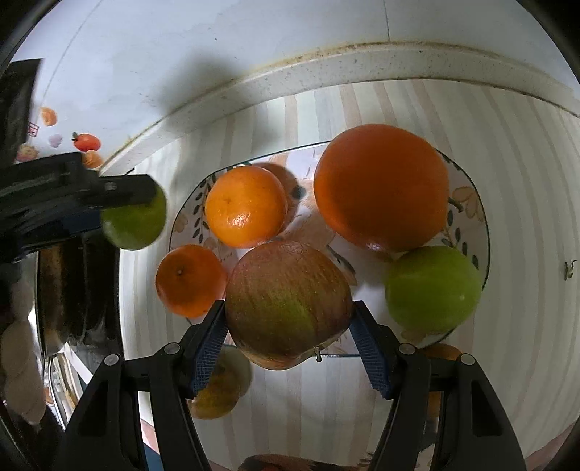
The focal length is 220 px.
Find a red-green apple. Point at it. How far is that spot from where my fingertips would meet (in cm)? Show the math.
Where the fingertips would meet: pixel (291, 308), depth ≈ 12.9 cm
Red-green apple: pixel (288, 304), depth ≈ 8.5 cm
Forward = object depth - fingertip depth = 8.5 - 12.9 = -4.4 cm
Right of the fingertips ≈ -0.2 cm
Down from the fingertips ≈ -1.4 cm
Distance = sqrt(forward^2 + right^2 + down^2) = sqrt((-4.4)^2 + (-0.2)^2 + (-1.4)^2) = 4.6 cm
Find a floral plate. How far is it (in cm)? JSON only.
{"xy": [467, 202], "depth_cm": 11.8}
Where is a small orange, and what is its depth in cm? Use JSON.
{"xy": [190, 279], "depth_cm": 15.6}
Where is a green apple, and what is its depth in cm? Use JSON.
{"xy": [433, 286], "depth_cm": 9.5}
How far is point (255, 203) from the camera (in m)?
0.144
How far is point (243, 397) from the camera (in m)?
0.184
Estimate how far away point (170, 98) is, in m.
0.201
